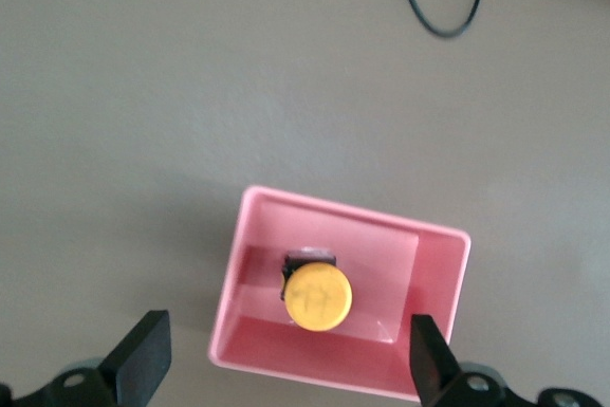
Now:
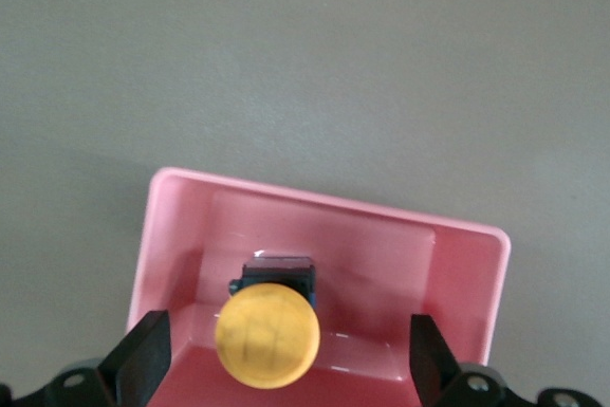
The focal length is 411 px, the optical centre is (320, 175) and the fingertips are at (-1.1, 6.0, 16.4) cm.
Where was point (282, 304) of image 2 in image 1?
[330, 275]
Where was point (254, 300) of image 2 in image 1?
[311, 273]
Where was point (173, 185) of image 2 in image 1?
[254, 198]
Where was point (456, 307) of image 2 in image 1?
[431, 289]
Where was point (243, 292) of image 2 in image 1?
[304, 268]
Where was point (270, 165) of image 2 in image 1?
[302, 184]
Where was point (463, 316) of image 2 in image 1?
[437, 297]
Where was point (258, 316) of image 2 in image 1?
[314, 283]
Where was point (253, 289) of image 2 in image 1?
[310, 265]
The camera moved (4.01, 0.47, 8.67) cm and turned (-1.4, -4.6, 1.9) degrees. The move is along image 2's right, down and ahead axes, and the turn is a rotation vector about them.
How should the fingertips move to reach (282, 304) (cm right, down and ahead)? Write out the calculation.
Match in image 1: (330, 275)
Lens distortion: small
With the camera's turn undone = (330, 275) rotated by (1.4, 4.6, -1.9) degrees = (366, 264)
Disparity in x = 366 - 282 = 84 px
Pixels from centre = 366 - 320 = 46 px
Depth = (focal length * move right - pixels from centre * move ahead) / disparity = (411 * 4.01 - 46 * 8.67) / 84 = (1648.11 - 398.82) / 84 = 1249.29 / 84 = 14.9 cm
Right of the camera = (x - centre x) * depth / focal length = (282 - 320) * 14.9 / 411 = -1.4 cm
Down from the camera = (y - centre y) * depth / focal length = (304 - 175) * 14.9 / 411 = 4.7 cm
From the fingertips = (right, down, depth) - fingertips = (-1.4, 4.7, 14.9) - (-1.1, 6.0, 16.4) = (-0.3, -1.3, -1.5) cm
If I closed now, would that point be between the fingertips? maybe
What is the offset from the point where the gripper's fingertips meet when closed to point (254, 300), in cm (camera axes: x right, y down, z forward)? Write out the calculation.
Match in image 1: (311, 273)
Lens distortion: small
With the camera's turn undone = (311, 273) rotated by (1.4, 4.6, -1.9) degrees = (347, 262)
Disparity in x = 347 - 254 = 93 px
Pixels from centre = 347 - 320 = 27 px
Depth = (focal length * move right - pixels from centre * move ahead) / disparity = (411 * 4.01 - 27 * 8.67) / 93 = (1648.11 - 234.09) / 93 = 1414.02 / 93 = 15.2 cm
Right of the camera = (x - centre x) * depth / focal length = (254 - 320) * 15.2 / 411 = -2.4 cm
Down from the camera = (y - centre y) * depth / focal length = (300 - 175) * 15.2 / 411 = 4.6 cm
From the fingertips = (right, down, depth) - fingertips = (-2.4, 4.6, 15.2) - (-1.1, 6.0, 16.4) = (-1.3, -1.4, -1.2) cm
If I closed now, would that point be between the fingertips? maybe
